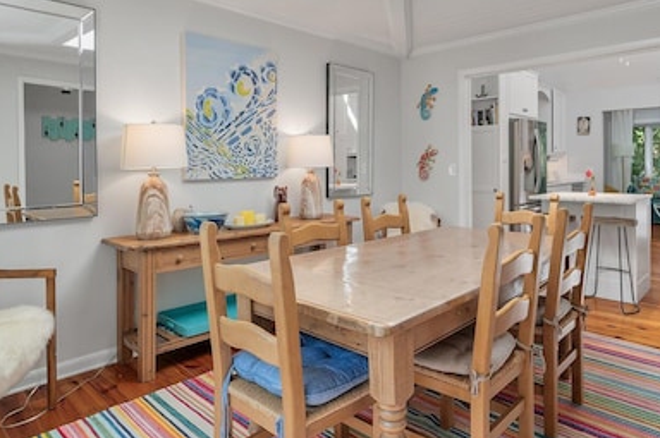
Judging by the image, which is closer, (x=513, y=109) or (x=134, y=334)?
(x=134, y=334)

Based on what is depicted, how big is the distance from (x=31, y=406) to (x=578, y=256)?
2.78 metres

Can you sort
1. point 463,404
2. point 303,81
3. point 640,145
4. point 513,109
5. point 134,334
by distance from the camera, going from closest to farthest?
point 463,404 → point 134,334 → point 303,81 → point 513,109 → point 640,145

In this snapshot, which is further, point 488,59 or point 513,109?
point 513,109

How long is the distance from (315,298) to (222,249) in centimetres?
163

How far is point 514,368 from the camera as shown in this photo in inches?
69.4

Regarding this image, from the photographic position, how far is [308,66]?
400 cm

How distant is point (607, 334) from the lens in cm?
323

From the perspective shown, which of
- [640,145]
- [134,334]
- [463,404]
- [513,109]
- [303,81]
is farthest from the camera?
[640,145]

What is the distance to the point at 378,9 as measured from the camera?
3.71 meters

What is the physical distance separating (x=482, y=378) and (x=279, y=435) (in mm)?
634

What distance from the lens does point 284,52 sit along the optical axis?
3813mm

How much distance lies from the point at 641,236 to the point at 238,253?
3.33 m

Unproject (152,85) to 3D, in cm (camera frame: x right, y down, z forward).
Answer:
(-112, -86, 309)

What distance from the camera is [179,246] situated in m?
2.85

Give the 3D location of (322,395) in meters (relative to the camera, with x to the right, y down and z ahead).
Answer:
(-0.02, 0.51, 1.48)

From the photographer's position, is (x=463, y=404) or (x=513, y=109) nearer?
(x=463, y=404)

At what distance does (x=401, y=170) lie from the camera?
16.2 ft

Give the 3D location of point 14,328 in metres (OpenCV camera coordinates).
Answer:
(-1.30, 0.44, 2.18)

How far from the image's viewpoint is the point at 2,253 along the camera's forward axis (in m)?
2.68

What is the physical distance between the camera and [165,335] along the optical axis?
10.0 ft

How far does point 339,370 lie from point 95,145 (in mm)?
2128

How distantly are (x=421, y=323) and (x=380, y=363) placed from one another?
17 cm
